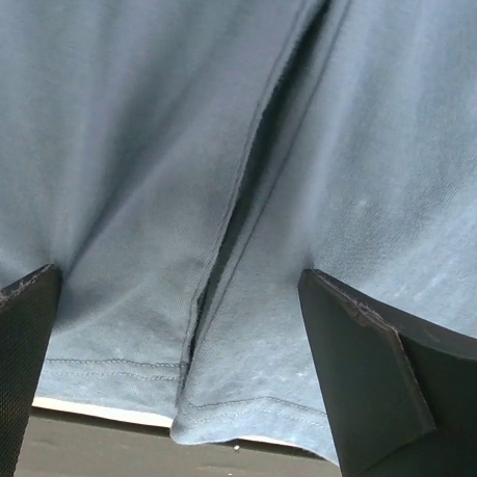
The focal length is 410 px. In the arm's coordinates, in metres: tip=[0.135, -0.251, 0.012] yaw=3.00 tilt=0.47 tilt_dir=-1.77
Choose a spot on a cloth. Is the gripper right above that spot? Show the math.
Cloth: at (186, 143)
Spot straight below the gripper: (182, 279)
Error right in the picture: about 0.002 m
Error up in the picture: about 0.051 m
Picture right, in the arm's axes = (cos(yaw), sin(yaw)) = (cos(3.00), sin(3.00)) = (-0.990, 0.141)
Picture up, in the arm's axes = (-sin(yaw), cos(yaw)) = (-0.141, -0.990)
Move = error right * picture right + error up * picture up = 0.002 * (-0.990, 0.141) + 0.051 * (-0.141, -0.990) = (-0.009, -0.050) m
Target = tip + move = (0.135, -0.251) + (-0.009, -0.050) = (0.126, -0.301) m
Length of the move = sqrt((-0.009)^2 + (-0.050)^2) = 0.051 m
Lined up (within 0.02 m)? 0.051 >= 0.02, so no
